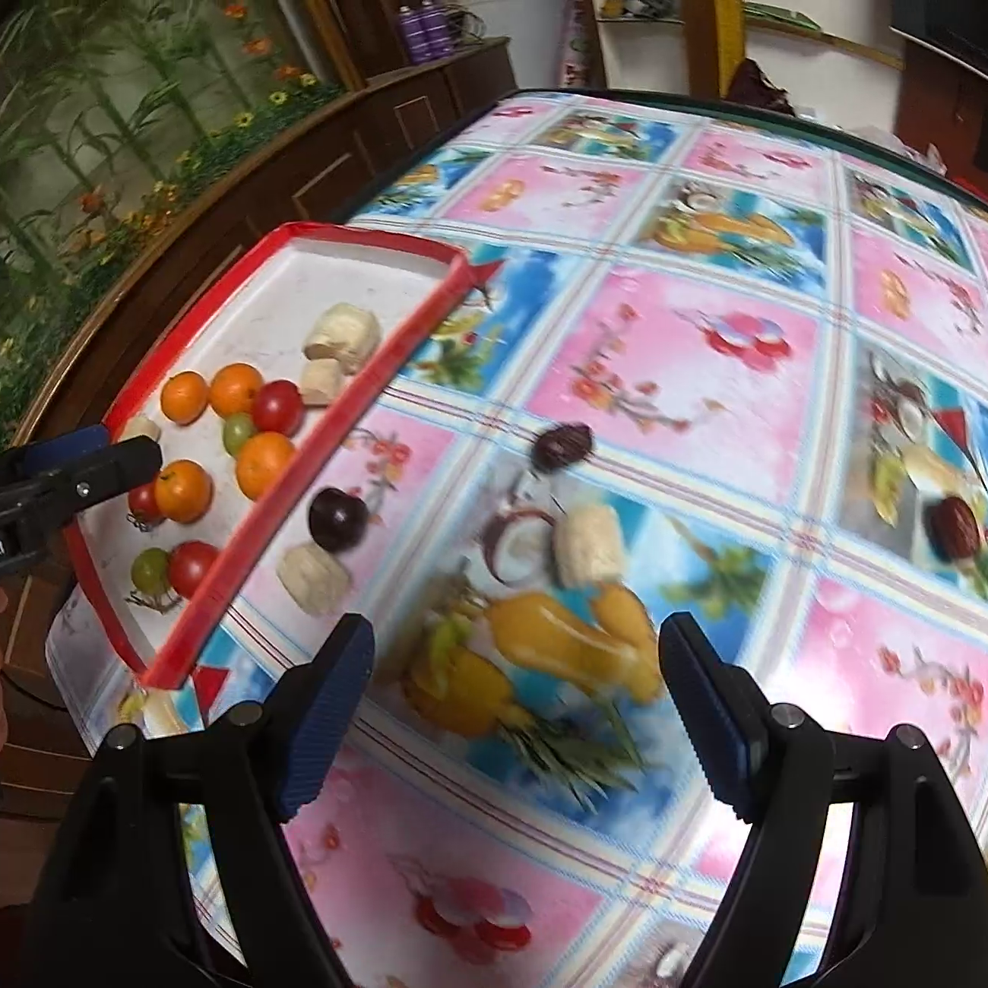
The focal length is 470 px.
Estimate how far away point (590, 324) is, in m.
0.229
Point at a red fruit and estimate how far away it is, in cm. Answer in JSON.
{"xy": [276, 406], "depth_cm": 21.3}
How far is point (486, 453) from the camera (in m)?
0.207
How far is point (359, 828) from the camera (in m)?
0.146
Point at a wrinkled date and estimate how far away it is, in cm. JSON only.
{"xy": [558, 448], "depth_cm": 18.5}
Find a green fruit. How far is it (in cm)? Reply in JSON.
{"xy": [149, 571], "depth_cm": 19.3}
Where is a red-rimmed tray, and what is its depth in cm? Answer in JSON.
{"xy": [254, 317], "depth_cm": 29.1}
